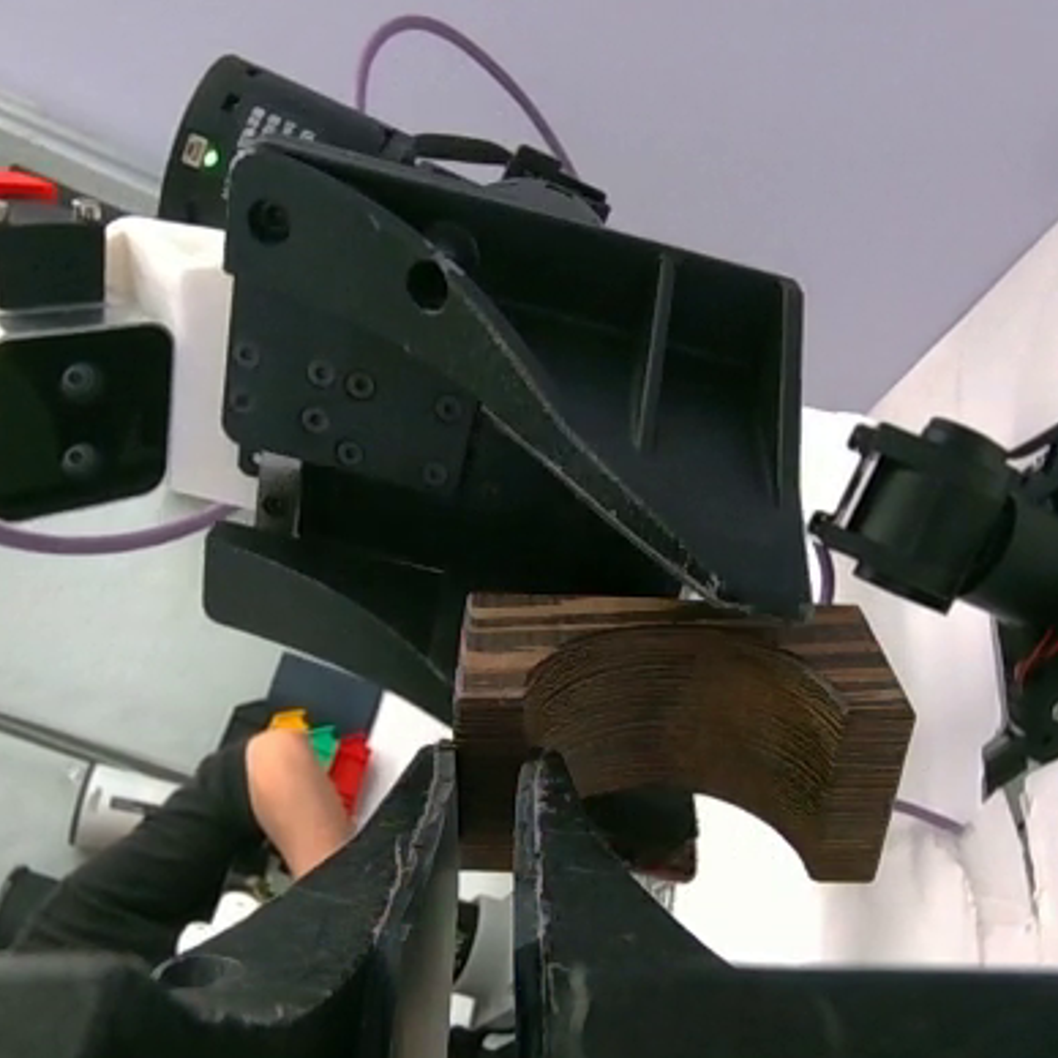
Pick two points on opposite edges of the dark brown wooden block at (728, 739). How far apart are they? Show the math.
True size ≈ 5.9 cm
Edge pixels: (456, 730), (906, 745)
Apparent size = √((906 - 456)² + (745 - 730)²) = 450 px
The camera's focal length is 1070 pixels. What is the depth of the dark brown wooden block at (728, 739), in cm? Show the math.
Distance from the camera = focal length × true size / apparent size = 1070 × 5.9 / 450 = 14.0 cm
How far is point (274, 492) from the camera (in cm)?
23.0
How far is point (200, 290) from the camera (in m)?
0.218
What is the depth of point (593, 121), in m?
0.740
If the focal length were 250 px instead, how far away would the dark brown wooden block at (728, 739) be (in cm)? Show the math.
Distance from the camera = focal length × true size / apparent size = 250 × 5.9 / 450 = 3.3 cm
